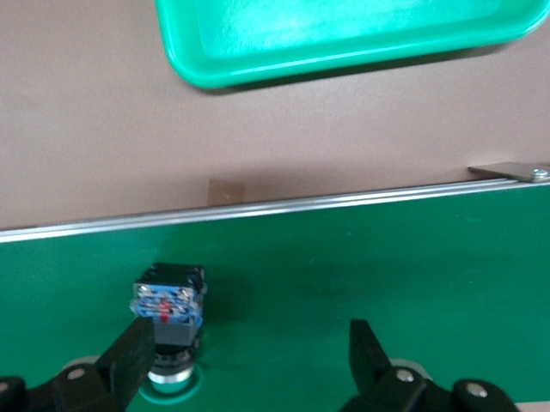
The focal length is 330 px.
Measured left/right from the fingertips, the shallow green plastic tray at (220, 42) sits 3.0 centimetres left.
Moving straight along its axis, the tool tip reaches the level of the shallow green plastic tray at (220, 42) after 9.8 centimetres.
